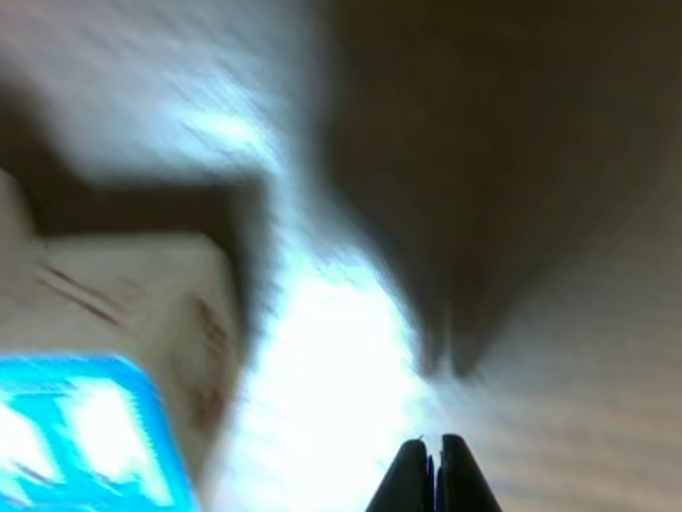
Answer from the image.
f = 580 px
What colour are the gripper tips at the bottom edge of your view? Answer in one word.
Black
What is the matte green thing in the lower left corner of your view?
The thing in the lower left corner is blue and shiny, not matte green, and I can't tell exactly what it is.
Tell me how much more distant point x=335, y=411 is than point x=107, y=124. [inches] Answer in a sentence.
From the camera, point x=335, y=411 is more distant than point x=107, y=124 by 0.9 inches.
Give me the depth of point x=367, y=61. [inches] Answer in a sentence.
Relative to the camera, point x=367, y=61 sits at a depth of 3.1 inches.
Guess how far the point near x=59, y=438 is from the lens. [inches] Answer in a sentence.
From the lens, the point near x=59, y=438 is about 3.0 inches away.
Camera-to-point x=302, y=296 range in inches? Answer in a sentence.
The distance between the lens and point x=302, y=296 is 3.9 inches.
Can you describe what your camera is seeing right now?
I see a blurry close-up of a surface with a bright patch of glare and dark shadows across it. At the left is a pale object with reddish-brown marks, with something shiny in front of it at the lower left. Dark gripper tips show at the bottom edge.
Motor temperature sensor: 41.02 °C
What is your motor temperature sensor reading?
It reads 41.02 °C.
